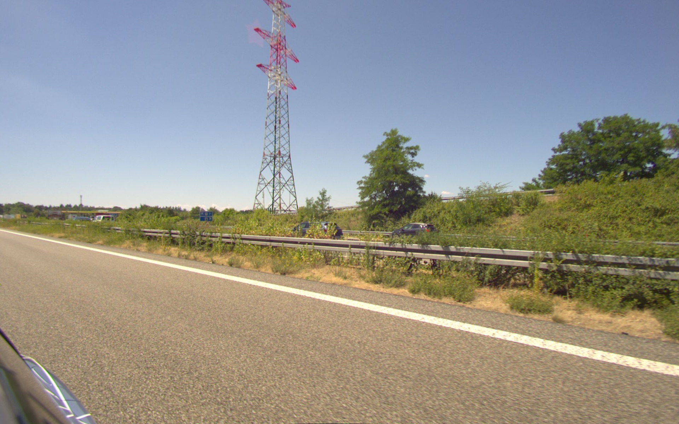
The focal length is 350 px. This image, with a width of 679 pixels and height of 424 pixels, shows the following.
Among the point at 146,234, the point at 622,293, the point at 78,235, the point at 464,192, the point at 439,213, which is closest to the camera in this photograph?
the point at 622,293

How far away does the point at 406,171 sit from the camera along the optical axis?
39.8 metres

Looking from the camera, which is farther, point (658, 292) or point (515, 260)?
point (515, 260)

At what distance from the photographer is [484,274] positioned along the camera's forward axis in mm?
6969

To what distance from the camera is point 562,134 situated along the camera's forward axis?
4005cm

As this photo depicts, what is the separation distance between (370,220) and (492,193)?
44.0 ft

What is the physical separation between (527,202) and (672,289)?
30.9m

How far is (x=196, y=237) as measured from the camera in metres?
14.9

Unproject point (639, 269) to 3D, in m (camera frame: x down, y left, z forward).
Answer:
(0.88, -4.65, 5.37)

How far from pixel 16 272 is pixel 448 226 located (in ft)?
105

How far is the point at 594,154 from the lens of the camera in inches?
1479

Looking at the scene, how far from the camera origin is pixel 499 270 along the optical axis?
265 inches

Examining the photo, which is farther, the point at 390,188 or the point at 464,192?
the point at 390,188

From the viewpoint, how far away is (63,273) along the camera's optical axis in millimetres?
9575

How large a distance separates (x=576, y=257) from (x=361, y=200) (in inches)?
1398

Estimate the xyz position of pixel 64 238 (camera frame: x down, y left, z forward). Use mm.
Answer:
(1940, 19207, 25113)

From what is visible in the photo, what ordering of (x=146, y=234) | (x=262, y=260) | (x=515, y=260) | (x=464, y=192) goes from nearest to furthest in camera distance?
(x=515, y=260) < (x=262, y=260) < (x=146, y=234) < (x=464, y=192)

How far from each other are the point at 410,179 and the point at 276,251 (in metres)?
30.1

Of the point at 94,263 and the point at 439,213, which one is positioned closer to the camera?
the point at 94,263

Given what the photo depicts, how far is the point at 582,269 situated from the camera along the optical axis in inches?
230

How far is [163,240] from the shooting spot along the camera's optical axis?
1730cm

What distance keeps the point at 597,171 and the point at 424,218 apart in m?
19.5

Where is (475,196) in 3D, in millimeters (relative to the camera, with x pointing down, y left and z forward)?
(-1431, -14672, 36652)
